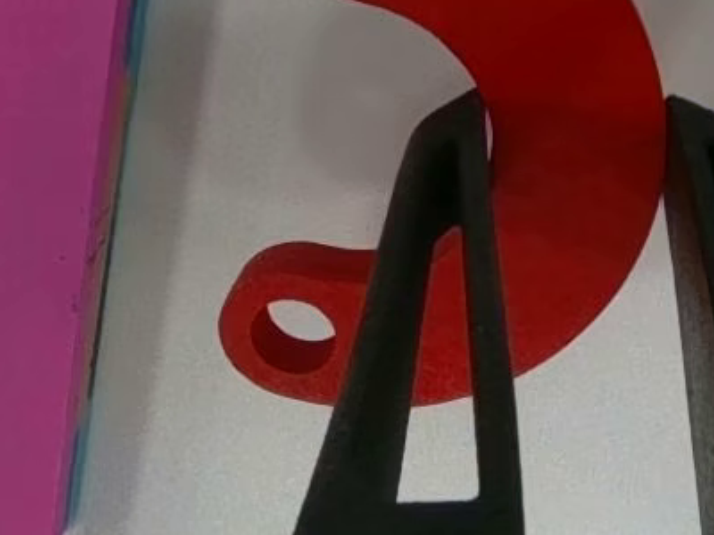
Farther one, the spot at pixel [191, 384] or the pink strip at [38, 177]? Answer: the spot at pixel [191, 384]
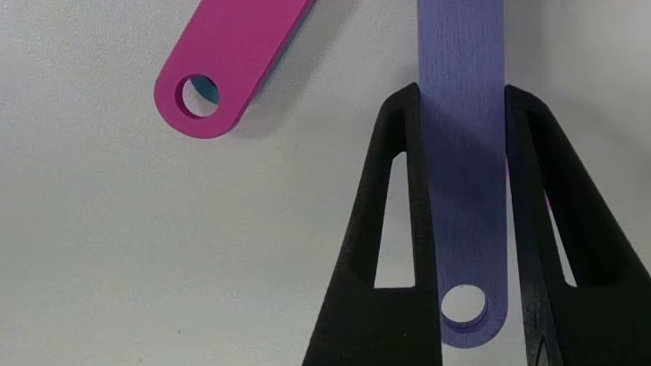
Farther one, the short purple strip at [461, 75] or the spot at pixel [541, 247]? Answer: the short purple strip at [461, 75]
